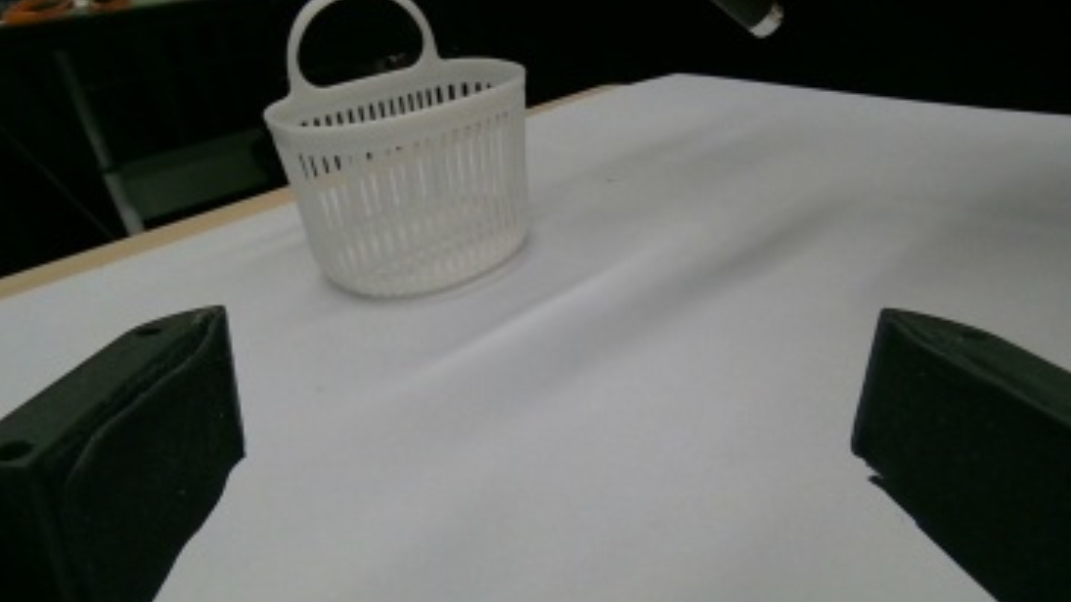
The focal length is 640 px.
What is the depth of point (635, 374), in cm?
26.9
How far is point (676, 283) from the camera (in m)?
0.329
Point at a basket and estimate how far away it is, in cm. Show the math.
Pixel: (400, 142)
Endpoints: (277, 142), (524, 135)
Size in pixels = √((524 − 277)² + (142 − 135)²) = 247 px
Physical size ≈ 12.2 cm
Depth = focal length × physical size ÷ size in pixels = 640 × 12.2 ÷ 247 = 31.6 cm
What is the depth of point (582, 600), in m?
0.184
